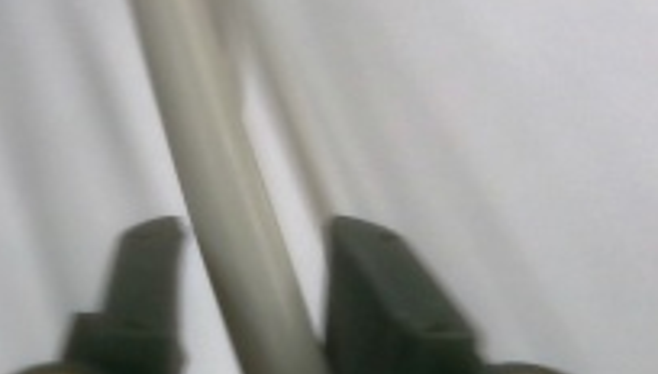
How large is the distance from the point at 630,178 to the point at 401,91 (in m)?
0.079

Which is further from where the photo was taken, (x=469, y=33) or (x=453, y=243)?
(x=469, y=33)

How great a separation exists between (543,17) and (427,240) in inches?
4.00

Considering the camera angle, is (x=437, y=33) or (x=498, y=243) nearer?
(x=498, y=243)

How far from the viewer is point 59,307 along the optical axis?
8.09 inches

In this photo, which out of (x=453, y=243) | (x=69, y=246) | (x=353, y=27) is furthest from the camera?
(x=353, y=27)

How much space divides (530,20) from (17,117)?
0.188 m

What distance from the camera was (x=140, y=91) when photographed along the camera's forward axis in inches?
9.51

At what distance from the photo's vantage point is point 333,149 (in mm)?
243

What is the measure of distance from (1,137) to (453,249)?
0.154 metres

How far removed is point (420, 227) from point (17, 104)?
142 mm

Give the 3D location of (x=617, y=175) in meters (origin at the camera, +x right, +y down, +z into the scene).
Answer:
(0.093, -0.003, 0.254)

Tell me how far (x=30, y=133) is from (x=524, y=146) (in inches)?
6.59

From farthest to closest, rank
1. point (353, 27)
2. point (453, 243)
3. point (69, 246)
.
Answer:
point (353, 27), point (453, 243), point (69, 246)

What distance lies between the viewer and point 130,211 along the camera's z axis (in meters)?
0.222

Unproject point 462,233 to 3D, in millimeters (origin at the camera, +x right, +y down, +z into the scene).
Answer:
(41, 15, 237)

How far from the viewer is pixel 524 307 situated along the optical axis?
229 mm

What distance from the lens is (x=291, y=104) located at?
24.8 centimetres

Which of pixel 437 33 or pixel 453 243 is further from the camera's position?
pixel 437 33

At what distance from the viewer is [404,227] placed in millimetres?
235

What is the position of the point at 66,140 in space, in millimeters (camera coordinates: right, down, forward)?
(-89, -16, 229)

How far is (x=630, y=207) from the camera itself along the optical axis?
25.0cm

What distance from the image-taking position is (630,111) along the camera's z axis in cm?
26.6
